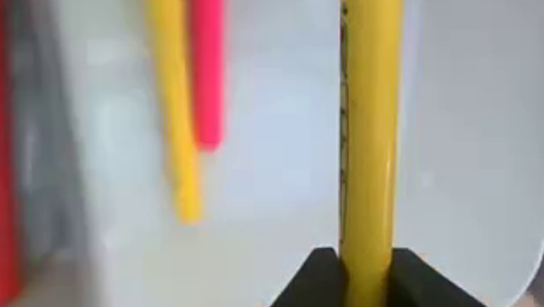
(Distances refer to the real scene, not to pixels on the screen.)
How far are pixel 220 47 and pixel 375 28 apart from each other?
0.104 m

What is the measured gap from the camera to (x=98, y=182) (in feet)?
0.632

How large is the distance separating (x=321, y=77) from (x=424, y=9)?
46mm

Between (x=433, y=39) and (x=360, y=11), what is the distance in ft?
0.434

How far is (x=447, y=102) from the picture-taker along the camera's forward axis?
0.207 meters

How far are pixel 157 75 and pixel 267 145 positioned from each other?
0.053 meters

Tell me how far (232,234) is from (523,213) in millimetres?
107

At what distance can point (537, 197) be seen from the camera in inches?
6.80

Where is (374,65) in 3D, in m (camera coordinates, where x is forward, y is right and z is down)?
(0.087, 0.016, -0.014)

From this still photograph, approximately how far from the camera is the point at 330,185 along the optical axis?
0.234m

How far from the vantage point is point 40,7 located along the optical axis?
6.52 inches

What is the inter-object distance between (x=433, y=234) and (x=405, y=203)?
22 millimetres

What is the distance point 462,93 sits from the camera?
0.650 feet

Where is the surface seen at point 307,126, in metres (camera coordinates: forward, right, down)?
(0.219, 0.014, -0.010)

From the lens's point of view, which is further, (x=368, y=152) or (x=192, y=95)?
(x=192, y=95)

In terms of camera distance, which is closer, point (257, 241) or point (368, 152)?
point (368, 152)

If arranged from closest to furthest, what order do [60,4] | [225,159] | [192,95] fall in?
[60,4] → [192,95] → [225,159]

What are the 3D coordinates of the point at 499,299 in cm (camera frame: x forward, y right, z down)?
(18.3, 7.7, 4.9)

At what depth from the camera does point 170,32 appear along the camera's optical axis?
0.172 m

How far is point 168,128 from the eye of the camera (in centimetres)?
19.1

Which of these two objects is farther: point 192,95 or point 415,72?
point 415,72

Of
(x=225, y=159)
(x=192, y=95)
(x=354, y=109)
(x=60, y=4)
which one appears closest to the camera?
(x=354, y=109)

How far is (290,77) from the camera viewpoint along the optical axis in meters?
0.207
